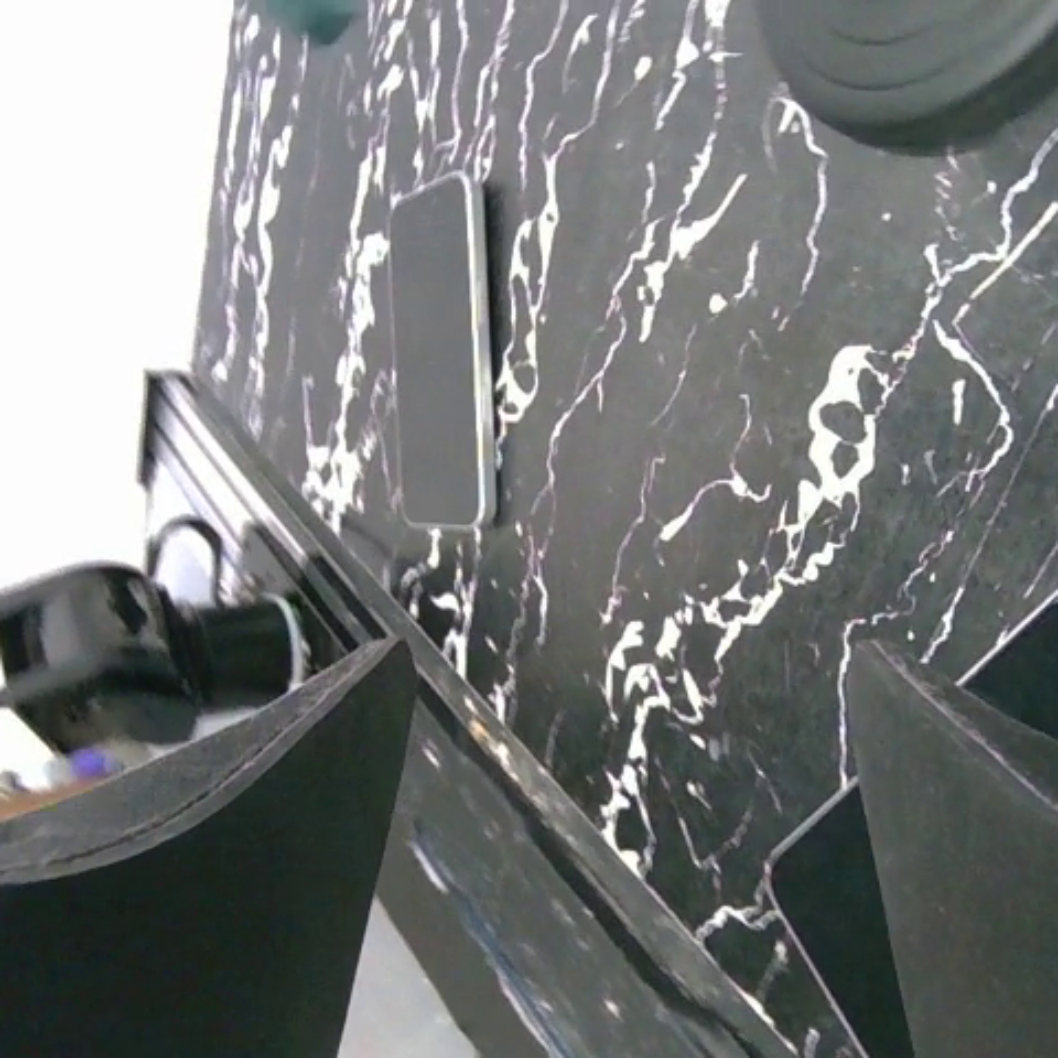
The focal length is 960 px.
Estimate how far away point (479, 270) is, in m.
0.39
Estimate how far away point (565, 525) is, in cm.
36.6
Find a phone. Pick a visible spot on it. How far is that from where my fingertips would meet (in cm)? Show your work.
Where the fingertips would meet: pixel (630, 667), depth: about 14.9 cm
Phone: pixel (441, 380), depth: about 41.1 cm
Forward = object depth - fingertip depth = 41.1 - 14.9 = 26.2 cm
Right of the fingertips: about -8.4 cm
Down from the fingertips: about -8.8 cm
Total distance = sqrt(forward^2 + right^2 + down^2) = sqrt(26.2^2 + (-8.4)^2 + (-8.8)^2) = 28.9 cm
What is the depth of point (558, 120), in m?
0.36
